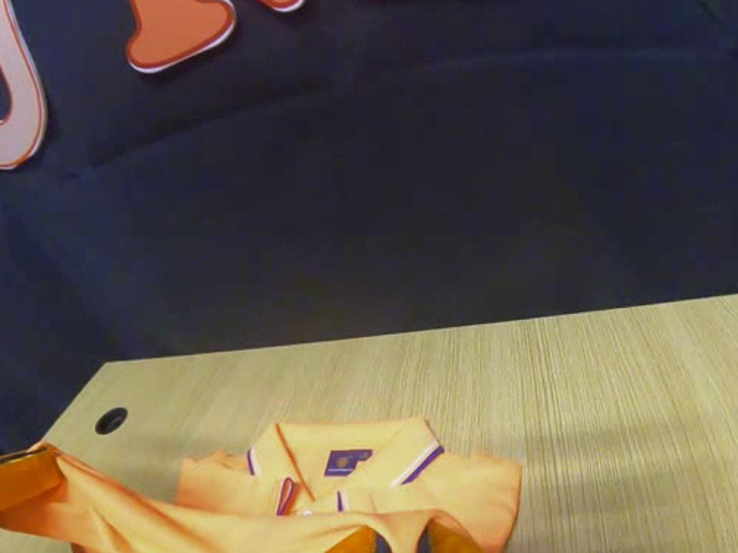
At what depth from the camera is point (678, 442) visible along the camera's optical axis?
277 millimetres

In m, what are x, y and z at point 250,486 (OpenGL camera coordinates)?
(-0.104, -0.199, -0.353)

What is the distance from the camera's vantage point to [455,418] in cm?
37.9

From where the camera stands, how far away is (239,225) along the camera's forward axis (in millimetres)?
458

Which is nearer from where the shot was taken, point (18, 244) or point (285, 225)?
point (285, 225)

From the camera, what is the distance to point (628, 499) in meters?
0.250

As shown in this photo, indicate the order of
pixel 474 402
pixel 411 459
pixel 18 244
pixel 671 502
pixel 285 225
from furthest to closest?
pixel 18 244, pixel 285 225, pixel 474 402, pixel 411 459, pixel 671 502

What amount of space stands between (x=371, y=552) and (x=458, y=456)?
0.788ft

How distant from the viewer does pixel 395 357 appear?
485mm

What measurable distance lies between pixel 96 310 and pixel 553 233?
1.979ft

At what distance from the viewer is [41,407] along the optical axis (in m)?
0.703

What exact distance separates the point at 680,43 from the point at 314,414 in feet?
1.610

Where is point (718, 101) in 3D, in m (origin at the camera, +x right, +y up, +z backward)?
(0.273, 0.172, -0.275)

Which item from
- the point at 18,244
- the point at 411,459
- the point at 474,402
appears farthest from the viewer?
the point at 18,244

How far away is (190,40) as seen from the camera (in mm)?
327

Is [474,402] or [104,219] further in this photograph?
[104,219]

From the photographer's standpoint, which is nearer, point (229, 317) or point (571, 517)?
point (571, 517)

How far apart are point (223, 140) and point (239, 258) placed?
151 mm

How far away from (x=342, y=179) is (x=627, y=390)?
0.322m

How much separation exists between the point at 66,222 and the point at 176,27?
0.320 meters

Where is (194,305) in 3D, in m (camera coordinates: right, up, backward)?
(-0.215, -0.037, -0.551)

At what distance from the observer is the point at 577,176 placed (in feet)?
1.191

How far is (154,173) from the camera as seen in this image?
429mm
